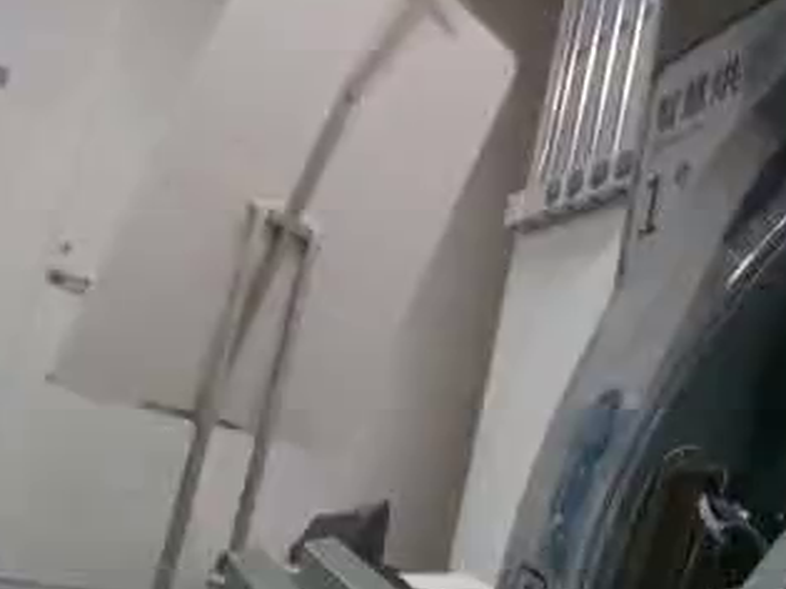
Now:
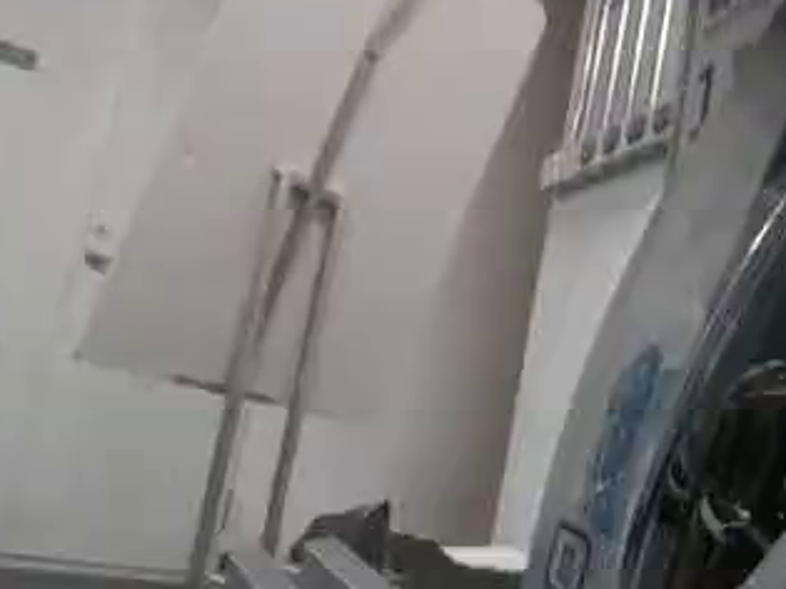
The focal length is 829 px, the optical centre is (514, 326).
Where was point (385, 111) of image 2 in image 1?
[360, 150]
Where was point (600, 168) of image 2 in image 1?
[563, 209]
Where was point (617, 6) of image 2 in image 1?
[584, 53]
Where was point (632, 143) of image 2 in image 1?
[594, 187]
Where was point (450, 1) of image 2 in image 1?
[425, 48]
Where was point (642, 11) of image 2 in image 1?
[607, 61]
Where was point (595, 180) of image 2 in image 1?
[557, 220]
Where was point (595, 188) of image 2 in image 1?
[557, 227]
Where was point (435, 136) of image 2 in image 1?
[407, 175]
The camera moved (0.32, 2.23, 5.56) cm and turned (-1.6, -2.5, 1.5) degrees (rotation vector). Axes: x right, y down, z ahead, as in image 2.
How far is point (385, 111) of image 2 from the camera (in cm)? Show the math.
Match in image 1: (360, 150)
Lens distortion: small
Corrected for the turn = (360, 150) rotated by (1.6, 2.5, -1.5) degrees = (391, 131)
Parallax in y = 131 − 111 = 20 px
Pixels from centre = 131 − 326 = -195 px
Depth = (focal length × move down − pixels from centre × move ahead) / parallax = (829 × 2.23 − (-195) × 5.56) / 20 = (1848.67 − (-1084.2)) / 20 = 2932.87 / 20 = 146.6 cm
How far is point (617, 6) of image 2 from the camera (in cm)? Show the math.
Match in image 1: (584, 53)
Lens distortion: small
Corrected for the turn = (584, 53) rotated by (1.6, 2.5, -1.5) degrees = (614, 24)
Parallax in y = 24 − 6 = 18 px
Pixels from centre = 24 − 326 = -302 px
Depth = (focal length × move down − pixels from centre × move ahead) / parallax = (829 × 2.23 − (-302) × 5.56) / 18 = (1848.67 − (-1679.12)) / 18 = 3527.79 / 18 = 196.0 cm
